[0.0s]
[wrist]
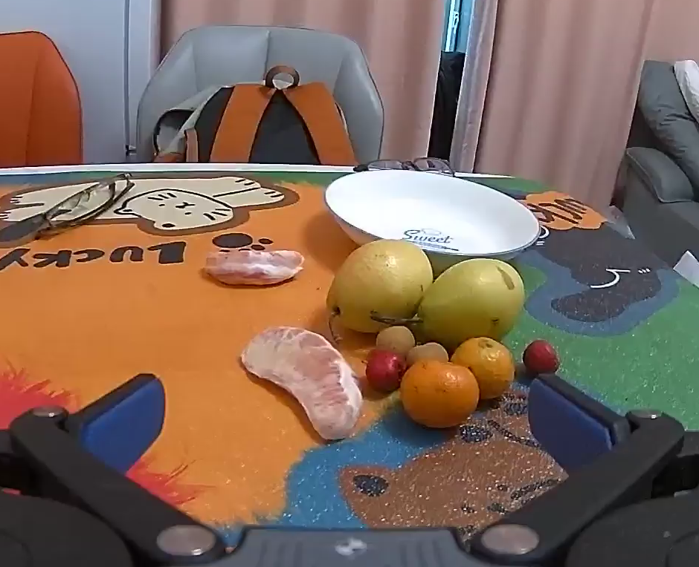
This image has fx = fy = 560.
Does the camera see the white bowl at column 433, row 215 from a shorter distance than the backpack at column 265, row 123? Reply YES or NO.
YES
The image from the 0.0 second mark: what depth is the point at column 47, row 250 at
approx. 43.4 centimeters
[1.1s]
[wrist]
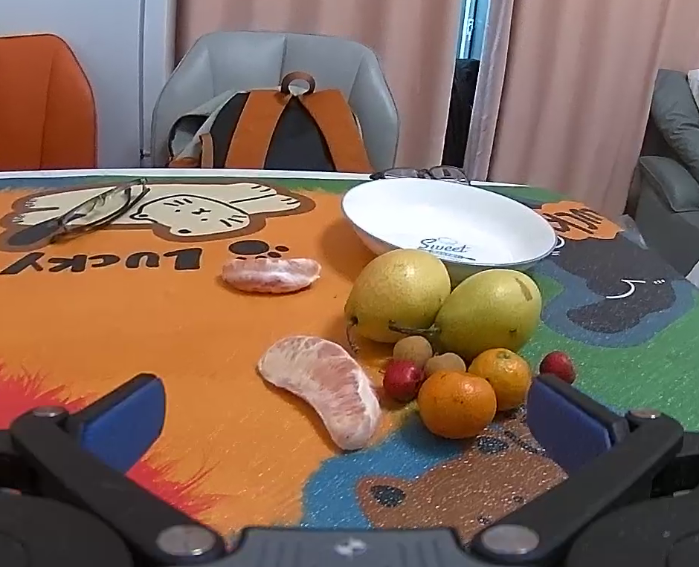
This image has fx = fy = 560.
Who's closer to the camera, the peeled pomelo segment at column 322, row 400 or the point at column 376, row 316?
the peeled pomelo segment at column 322, row 400
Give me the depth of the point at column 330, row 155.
approx. 91.8 centimeters
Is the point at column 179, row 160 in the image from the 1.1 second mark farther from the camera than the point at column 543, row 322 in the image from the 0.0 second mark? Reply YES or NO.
YES
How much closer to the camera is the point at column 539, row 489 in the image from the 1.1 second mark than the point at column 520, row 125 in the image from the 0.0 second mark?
159.7 centimeters
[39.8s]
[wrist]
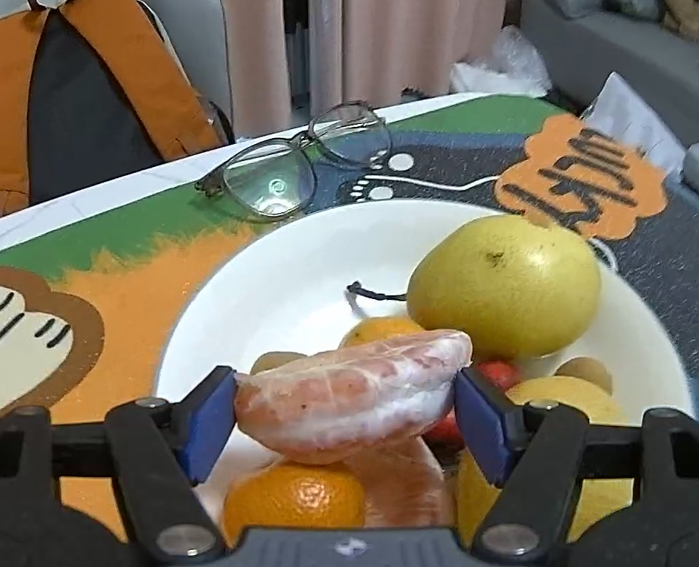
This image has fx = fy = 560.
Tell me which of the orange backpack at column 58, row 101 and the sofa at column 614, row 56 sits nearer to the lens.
the orange backpack
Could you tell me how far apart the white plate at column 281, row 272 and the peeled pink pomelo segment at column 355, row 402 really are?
approx. 11.0 centimeters
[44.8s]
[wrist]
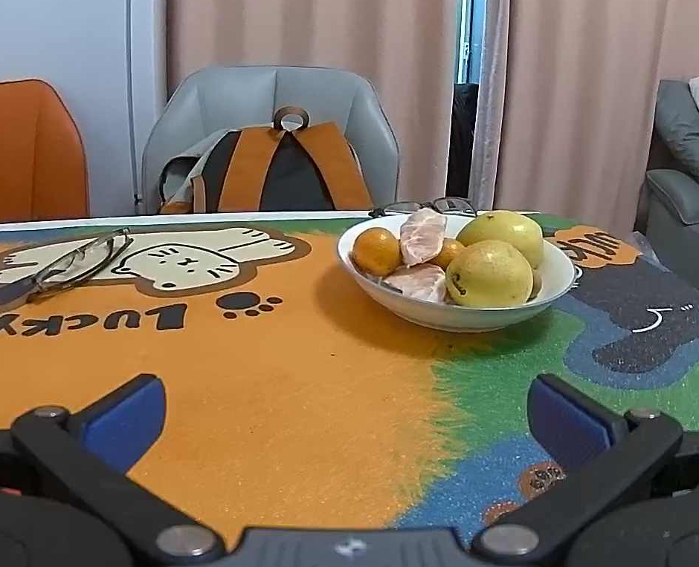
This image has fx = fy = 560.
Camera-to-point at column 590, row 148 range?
approx. 186.1 centimeters
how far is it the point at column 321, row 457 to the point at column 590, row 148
approx. 190.6 centimeters
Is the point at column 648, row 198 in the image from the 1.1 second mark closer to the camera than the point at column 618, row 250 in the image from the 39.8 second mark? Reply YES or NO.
NO
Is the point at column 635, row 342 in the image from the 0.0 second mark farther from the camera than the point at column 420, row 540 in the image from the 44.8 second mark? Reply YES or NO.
YES
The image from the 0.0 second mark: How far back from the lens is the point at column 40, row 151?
approx. 99.9 centimeters
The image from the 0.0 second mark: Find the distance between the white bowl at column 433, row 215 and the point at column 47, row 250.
approx. 37.6 centimeters
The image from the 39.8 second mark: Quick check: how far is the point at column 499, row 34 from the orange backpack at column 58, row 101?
approx. 171.5 centimeters
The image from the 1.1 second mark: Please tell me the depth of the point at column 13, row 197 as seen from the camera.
approx. 54.2 centimeters
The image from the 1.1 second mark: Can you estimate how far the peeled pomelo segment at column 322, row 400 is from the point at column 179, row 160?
approx. 71.1 centimeters
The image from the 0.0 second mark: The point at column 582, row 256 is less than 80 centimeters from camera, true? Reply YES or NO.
YES
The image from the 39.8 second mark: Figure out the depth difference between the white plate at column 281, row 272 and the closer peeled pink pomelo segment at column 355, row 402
approx. 10.0 centimeters
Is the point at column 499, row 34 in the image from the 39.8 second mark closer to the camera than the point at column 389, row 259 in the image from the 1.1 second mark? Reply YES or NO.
NO
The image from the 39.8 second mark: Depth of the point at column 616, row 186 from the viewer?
approx. 34.6 centimeters
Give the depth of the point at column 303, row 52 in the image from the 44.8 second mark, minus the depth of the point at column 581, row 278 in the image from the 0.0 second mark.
106.7 centimeters
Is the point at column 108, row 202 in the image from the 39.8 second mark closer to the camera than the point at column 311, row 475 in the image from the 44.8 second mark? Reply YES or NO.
NO
